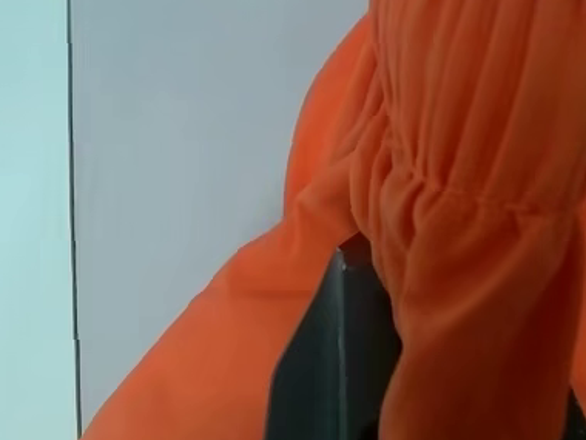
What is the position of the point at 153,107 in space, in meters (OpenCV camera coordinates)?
(-0.065, -0.053, 0.289)

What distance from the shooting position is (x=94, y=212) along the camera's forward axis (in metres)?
0.291

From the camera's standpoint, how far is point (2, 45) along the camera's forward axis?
32.8cm

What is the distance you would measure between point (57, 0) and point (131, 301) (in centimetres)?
16.4

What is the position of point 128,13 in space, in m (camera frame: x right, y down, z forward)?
(-0.080, -0.102, 0.303)

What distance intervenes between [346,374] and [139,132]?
0.245m

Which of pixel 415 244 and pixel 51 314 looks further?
pixel 51 314

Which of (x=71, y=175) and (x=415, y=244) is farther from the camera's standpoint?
(x=71, y=175)

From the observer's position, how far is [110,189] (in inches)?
11.41

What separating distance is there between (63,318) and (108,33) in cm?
14.0

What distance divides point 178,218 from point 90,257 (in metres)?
0.048

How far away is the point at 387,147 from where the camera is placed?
0.066m

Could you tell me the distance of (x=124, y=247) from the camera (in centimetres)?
28.2

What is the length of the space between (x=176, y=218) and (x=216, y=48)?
0.080 metres

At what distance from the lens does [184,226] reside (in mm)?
273

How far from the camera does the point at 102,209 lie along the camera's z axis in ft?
0.950

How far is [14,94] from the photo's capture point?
320 millimetres

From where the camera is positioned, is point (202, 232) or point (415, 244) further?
point (202, 232)

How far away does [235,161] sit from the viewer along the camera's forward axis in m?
0.269

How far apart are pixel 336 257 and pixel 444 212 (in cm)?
1.9

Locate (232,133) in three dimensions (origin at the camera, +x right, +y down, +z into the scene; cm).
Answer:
(-2.7, -3.8, 27.2)
